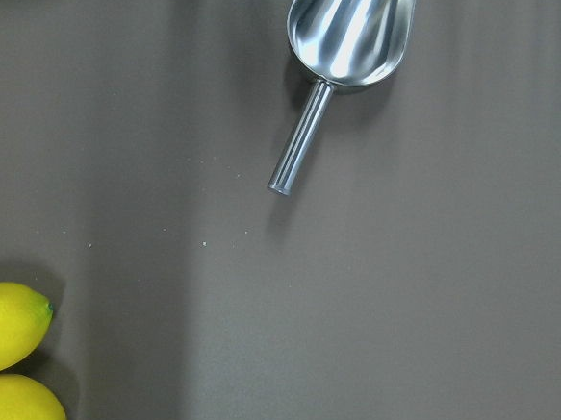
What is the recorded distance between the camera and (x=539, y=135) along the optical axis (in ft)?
1.326

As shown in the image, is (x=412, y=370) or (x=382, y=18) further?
(x=412, y=370)

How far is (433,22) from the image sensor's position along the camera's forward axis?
0.396 meters

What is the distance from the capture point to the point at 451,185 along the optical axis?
0.401 metres

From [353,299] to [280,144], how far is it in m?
0.152

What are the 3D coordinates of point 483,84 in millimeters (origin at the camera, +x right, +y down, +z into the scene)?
(183, -114, 400)

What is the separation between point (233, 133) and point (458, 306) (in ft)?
0.836

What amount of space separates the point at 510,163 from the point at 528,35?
11.8 cm

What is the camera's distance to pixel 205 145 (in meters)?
0.388

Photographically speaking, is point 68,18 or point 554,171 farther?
point 554,171

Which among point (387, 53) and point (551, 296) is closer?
point (387, 53)

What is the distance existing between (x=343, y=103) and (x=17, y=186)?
0.292m

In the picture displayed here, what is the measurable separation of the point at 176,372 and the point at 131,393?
43mm

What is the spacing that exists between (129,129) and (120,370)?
211 mm

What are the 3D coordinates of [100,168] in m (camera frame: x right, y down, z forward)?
(-0.156, -0.036, 0.384)

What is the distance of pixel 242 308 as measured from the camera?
394 millimetres

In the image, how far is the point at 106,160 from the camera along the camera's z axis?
1.259 feet

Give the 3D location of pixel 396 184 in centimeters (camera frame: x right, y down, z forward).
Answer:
(10.4, -2.3, 39.8)

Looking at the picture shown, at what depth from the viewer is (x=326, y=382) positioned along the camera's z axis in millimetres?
400

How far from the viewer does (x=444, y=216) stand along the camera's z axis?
40.1 centimetres

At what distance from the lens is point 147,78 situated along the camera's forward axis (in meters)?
0.384
